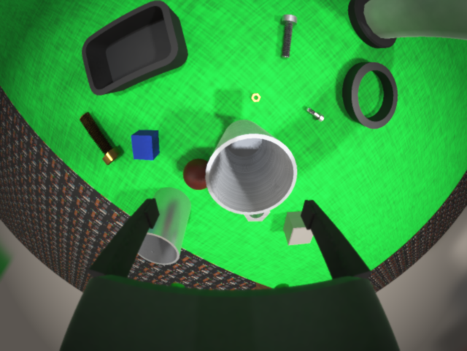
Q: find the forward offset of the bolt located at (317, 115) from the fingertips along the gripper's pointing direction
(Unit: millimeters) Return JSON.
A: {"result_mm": 133}
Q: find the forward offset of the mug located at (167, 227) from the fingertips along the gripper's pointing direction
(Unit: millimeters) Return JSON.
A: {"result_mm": 61}
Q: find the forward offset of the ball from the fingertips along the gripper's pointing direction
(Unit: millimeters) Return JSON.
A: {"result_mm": 102}
